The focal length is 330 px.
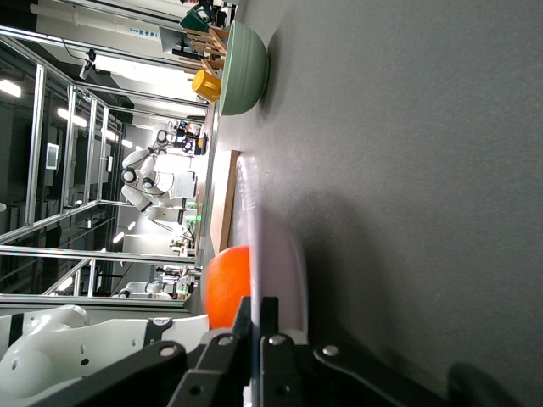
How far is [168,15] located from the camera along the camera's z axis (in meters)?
1.299

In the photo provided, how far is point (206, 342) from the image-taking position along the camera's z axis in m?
0.119

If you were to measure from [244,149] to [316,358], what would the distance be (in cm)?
50.0

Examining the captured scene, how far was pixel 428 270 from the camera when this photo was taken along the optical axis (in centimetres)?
12.0

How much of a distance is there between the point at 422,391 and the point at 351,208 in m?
0.103

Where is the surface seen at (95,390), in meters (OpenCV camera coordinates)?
(-0.052, 0.054, 0.094)

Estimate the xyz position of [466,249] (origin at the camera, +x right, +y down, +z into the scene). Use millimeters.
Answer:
(62, 15, 105)

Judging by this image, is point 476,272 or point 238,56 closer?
point 476,272

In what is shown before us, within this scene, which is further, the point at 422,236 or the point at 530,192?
the point at 422,236

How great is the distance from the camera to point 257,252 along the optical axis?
159 mm

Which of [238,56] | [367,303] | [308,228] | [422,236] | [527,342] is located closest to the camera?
[527,342]

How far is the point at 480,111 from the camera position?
10.6 centimetres

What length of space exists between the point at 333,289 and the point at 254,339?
72 millimetres

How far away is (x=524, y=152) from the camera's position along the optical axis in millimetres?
90

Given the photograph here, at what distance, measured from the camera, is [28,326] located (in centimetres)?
69.4

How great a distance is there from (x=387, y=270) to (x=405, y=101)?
7.6 cm

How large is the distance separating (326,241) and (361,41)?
0.122 meters

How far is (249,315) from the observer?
0.145 m

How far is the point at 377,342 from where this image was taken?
0.143m

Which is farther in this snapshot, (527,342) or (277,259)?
(277,259)

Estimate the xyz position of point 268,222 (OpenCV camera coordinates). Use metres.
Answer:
(-0.003, 0.010, 0.181)

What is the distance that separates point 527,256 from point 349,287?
95 millimetres

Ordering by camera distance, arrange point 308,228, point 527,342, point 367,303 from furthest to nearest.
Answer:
point 308,228
point 367,303
point 527,342
